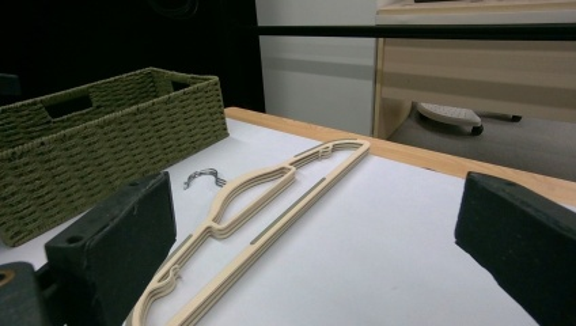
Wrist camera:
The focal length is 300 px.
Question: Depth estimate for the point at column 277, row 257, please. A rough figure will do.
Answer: Looks like 0.33 m.

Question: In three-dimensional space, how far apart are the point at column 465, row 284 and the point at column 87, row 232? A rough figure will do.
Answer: Estimated: 0.32 m.

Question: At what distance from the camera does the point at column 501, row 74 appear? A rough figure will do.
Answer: The depth is 1.18 m.

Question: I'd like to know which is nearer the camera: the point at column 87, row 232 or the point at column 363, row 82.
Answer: The point at column 87, row 232, I think.

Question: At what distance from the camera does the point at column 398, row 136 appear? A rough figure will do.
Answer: The depth is 1.80 m.

